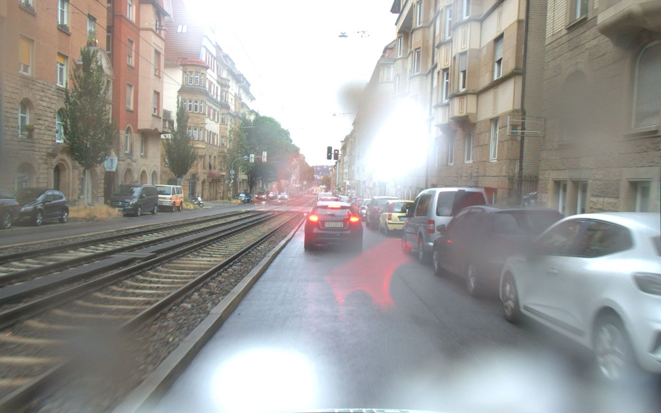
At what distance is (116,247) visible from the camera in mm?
15880

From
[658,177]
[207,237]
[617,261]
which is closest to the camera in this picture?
[617,261]

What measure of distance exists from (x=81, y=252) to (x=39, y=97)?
20.1 m

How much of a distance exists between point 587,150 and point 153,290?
11.7m

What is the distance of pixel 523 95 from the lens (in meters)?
21.0

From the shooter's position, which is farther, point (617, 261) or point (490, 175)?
point (490, 175)

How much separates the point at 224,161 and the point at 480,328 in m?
70.7

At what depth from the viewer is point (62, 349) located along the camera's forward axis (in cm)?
593

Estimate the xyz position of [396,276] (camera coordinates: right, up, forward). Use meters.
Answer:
(1.21, -1.42, 11.23)

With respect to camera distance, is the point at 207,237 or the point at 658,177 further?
the point at 207,237

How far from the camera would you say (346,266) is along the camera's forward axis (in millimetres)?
12829

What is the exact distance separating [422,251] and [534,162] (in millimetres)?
9373

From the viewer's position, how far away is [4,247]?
13.1 m

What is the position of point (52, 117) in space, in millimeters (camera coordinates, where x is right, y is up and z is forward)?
(-16509, 4773, 32355)

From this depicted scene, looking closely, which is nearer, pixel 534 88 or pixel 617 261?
pixel 617 261

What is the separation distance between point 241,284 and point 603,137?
10.0 meters

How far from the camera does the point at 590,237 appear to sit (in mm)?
5570

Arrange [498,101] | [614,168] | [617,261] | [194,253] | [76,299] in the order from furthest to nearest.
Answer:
1. [498,101]
2. [194,253]
3. [614,168]
4. [76,299]
5. [617,261]

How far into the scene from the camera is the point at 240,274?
10965 millimetres

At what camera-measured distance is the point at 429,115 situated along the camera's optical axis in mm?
38046

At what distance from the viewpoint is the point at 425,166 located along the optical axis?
3931 centimetres

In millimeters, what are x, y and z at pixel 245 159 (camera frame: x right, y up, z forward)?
(-12309, 5623, 75894)

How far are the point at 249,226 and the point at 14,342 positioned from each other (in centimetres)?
2046
